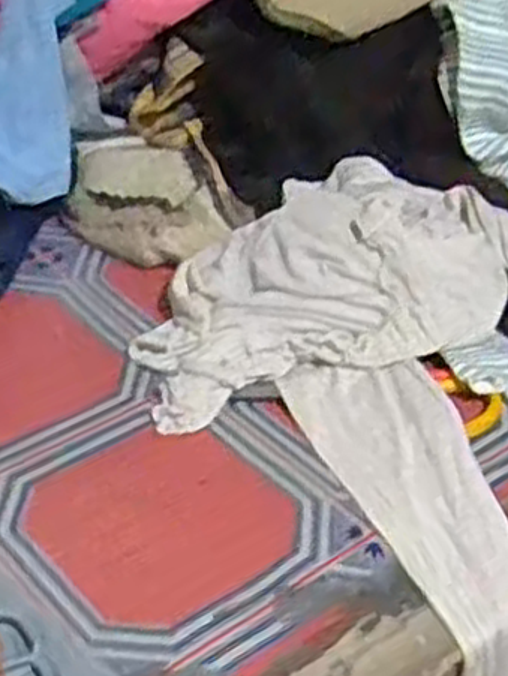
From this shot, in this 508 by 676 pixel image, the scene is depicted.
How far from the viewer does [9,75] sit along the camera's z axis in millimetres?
711

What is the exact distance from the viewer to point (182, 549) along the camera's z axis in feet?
1.806

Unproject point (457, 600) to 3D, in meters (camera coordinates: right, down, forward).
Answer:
(0.104, 0.134, 0.525)

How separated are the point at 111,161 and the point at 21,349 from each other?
183 mm

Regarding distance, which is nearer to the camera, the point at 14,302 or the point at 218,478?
the point at 218,478

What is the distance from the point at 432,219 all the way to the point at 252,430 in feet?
0.672

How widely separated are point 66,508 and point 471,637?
225mm

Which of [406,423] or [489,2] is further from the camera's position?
[489,2]

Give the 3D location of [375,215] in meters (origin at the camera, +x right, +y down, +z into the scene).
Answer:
(0.078, -0.077, 0.678)

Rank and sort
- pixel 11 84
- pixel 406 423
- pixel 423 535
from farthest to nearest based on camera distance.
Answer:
1. pixel 11 84
2. pixel 406 423
3. pixel 423 535

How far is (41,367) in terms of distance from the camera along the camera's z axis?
2.182 feet

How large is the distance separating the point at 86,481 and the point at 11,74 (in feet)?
0.955

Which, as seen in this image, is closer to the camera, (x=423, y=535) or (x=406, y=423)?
(x=423, y=535)

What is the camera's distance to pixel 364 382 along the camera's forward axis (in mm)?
639

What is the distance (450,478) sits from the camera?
22.82 inches

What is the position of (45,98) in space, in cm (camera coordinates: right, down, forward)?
(-14.1, -16.1, 72.7)

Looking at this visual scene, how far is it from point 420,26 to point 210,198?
196 millimetres

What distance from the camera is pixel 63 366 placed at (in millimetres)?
666

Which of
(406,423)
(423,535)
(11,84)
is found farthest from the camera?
(11,84)

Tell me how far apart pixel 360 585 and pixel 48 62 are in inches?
16.13

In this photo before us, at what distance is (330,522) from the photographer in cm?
56.1

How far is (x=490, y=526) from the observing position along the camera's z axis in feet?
1.830

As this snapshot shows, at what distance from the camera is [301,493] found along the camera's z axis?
1.907 ft
